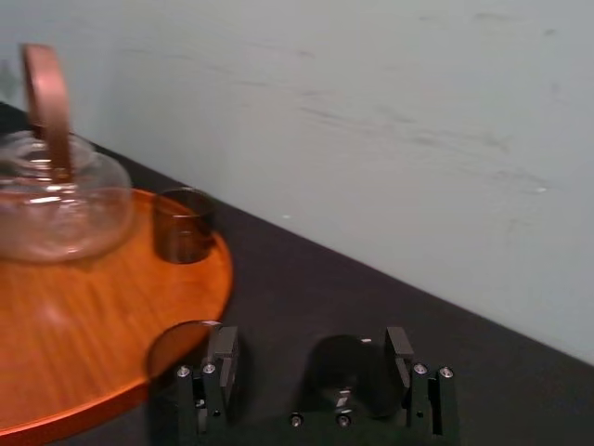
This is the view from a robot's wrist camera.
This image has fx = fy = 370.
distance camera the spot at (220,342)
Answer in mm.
around 162 mm

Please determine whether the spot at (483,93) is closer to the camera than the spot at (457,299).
yes

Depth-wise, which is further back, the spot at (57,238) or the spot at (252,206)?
the spot at (252,206)

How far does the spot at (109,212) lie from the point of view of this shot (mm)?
around 361 mm

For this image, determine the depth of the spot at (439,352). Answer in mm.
around 352 mm

